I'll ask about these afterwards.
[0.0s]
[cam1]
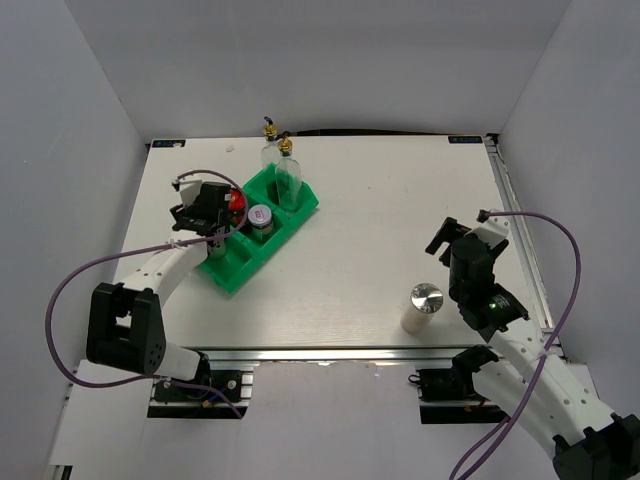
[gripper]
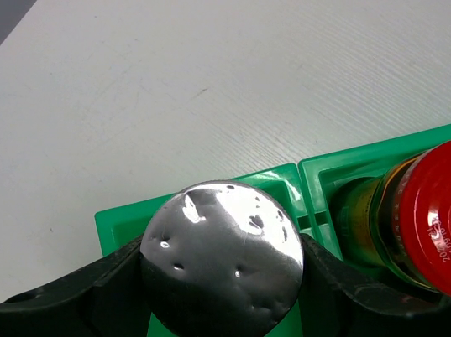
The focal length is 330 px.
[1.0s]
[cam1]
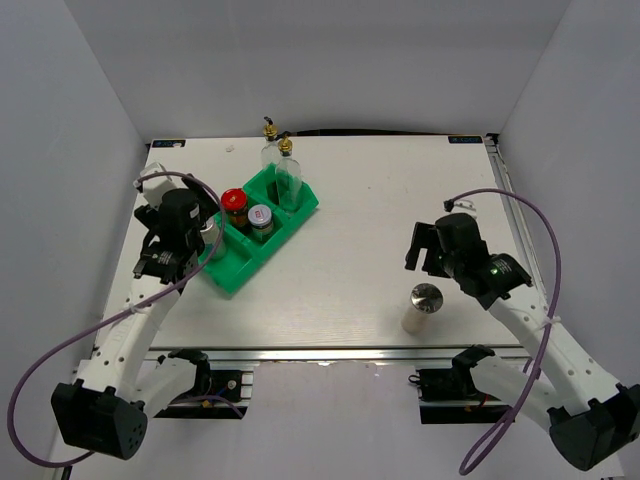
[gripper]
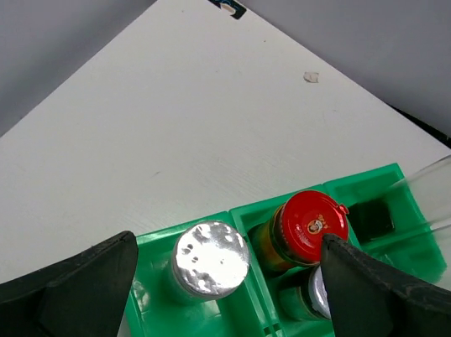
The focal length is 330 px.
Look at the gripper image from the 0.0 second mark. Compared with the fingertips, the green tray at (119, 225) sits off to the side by 6.3 centimeters left.
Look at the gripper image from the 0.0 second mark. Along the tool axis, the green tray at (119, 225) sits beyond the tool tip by 2.7 centimeters.
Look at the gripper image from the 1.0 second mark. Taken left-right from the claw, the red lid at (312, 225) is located 6.9 centimeters right.
